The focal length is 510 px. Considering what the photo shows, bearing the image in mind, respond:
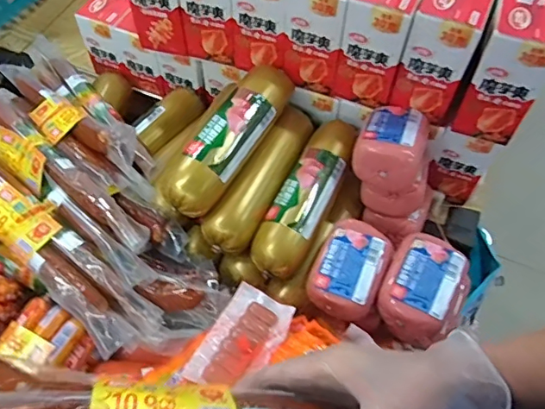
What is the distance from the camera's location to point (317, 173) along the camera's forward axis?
0.572 m

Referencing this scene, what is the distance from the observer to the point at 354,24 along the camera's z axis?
0.526 meters

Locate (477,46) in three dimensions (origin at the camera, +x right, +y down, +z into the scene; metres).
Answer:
(0.197, -0.153, 0.492)

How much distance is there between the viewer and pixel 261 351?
0.500m

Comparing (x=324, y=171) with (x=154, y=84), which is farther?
(x=154, y=84)

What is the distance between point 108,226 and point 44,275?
0.076 m

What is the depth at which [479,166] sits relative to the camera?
0.622 meters

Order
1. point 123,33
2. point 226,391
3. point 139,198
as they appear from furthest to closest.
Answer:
1. point 123,33
2. point 139,198
3. point 226,391

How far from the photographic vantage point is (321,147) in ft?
1.960

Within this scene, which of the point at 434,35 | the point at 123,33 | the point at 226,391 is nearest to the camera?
the point at 226,391

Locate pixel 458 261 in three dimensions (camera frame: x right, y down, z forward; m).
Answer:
(0.186, 0.056, 0.518)

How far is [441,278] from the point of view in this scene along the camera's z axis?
512 millimetres

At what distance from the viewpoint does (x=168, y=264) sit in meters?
0.558

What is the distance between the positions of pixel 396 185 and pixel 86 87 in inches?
16.67

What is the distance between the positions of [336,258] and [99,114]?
35.6cm

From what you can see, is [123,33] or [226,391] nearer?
[226,391]

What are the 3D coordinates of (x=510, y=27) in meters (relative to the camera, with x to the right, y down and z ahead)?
(0.220, -0.164, 0.472)

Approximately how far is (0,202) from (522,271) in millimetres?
1317

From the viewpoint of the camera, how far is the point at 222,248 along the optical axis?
0.556 m

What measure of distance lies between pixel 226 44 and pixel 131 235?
0.873 feet

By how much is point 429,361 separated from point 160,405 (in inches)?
6.86

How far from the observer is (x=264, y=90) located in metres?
0.578
